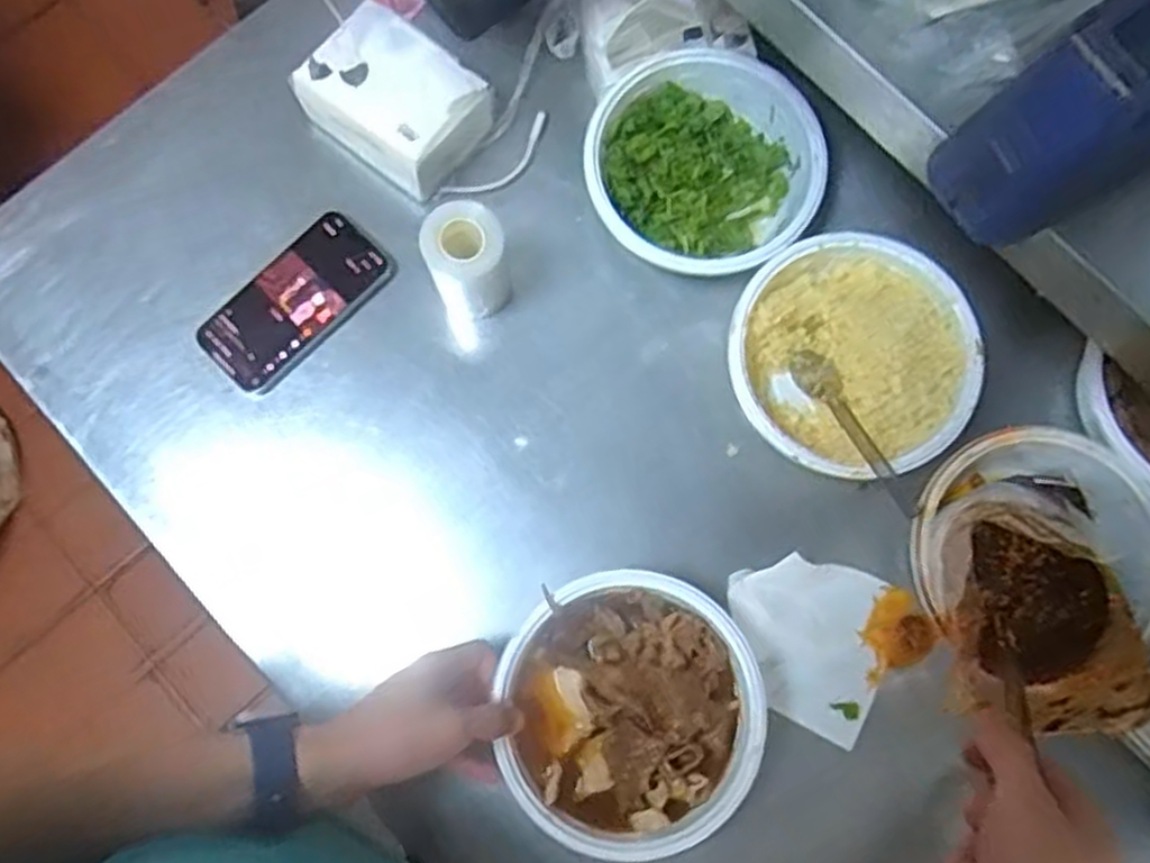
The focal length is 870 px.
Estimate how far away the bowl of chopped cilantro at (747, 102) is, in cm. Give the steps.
Edges: (582, 162), (829, 162)
Real size across the view ≈ 18.3 cm
Size in the image = 829 − 582 = 247 px
Distance = focal length × real size / size in the image = 870 × 18.3 / 247 = 64.5 cm
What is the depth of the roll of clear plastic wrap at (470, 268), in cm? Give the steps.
Edges: (464, 199), (464, 320)
Real size across the view ≈ 8.5 cm
Size in the image = 320 − 199 = 121 px
Distance = focal length × real size / size in the image = 870 × 8.5 / 121 = 61.1 cm
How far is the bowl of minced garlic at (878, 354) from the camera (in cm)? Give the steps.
Edges: (727, 356), (985, 356)
Real size across the view ≈ 18.3 cm
Size in the image = 985 − 727 = 258 px
Distance = focal length × real size / size in the image = 870 × 18.3 / 258 = 61.7 cm
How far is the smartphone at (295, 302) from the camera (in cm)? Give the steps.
Edges: (219, 369), (369, 234)
Real size across the view ≈ 14.9 cm
Size in the image = √((369 − 219)² + (369 − 234)²) = 202 px
Distance = focal length × real size / size in the image = 870 × 14.9 / 202 = 64.2 cm
